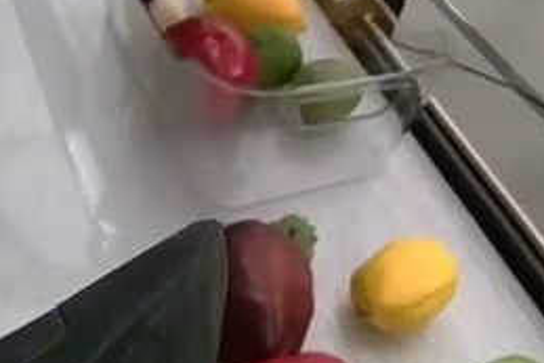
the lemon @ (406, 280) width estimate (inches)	2.4
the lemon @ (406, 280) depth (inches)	15.0
